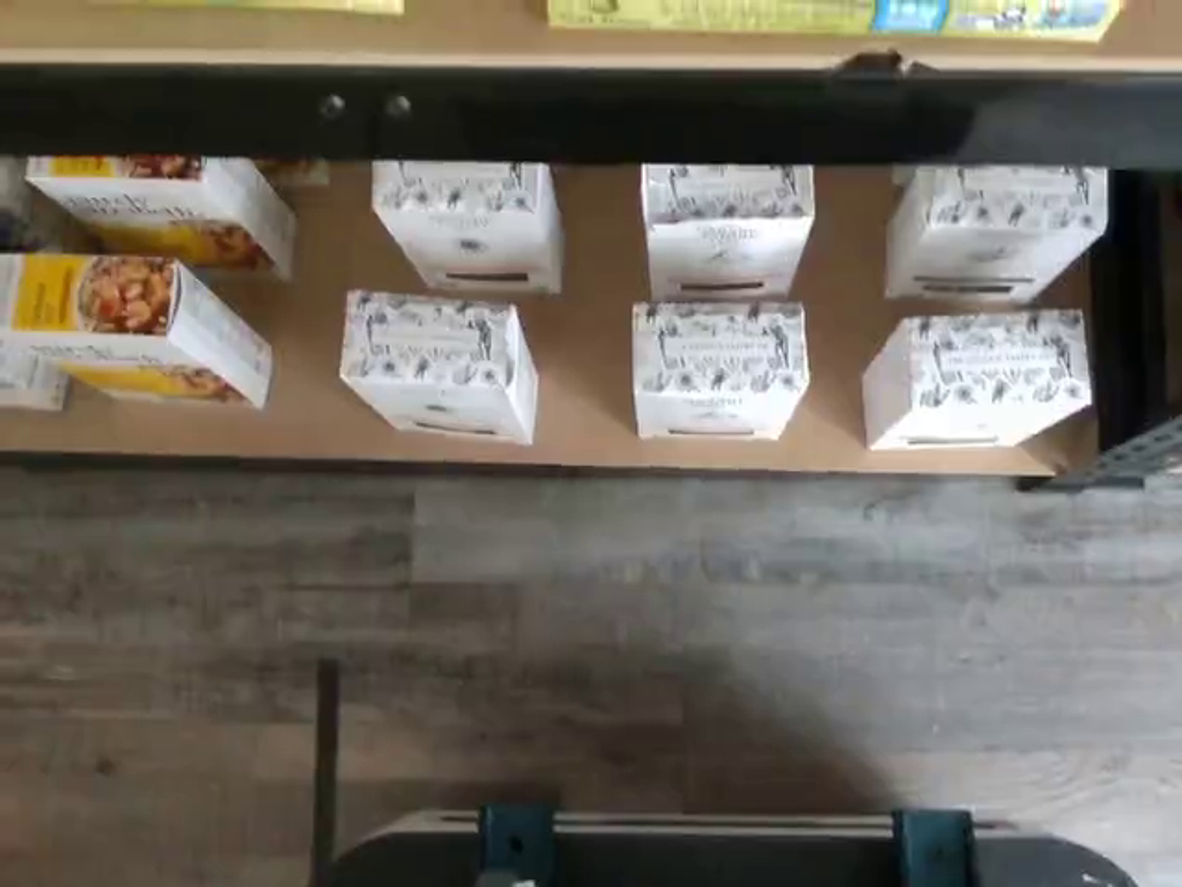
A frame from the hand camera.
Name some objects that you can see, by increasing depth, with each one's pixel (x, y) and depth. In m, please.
- white patterned box: [979, 379], 0.763 m
- yellow and white food box: [702, 370], 0.779 m
- yellow and white food box: [117, 326], 0.781 m
- yellow and white food box: [440, 366], 0.784 m
- white patterned box: [981, 233], 0.806 m
- yellow and white food box: [713, 231], 0.820 m
- yellow and white food box: [462, 226], 0.842 m
- yellow and white food box: [205, 213], 0.848 m
- yellow and white food box: [26, 381], 0.915 m
- yellow and white food box: [285, 176], 0.996 m

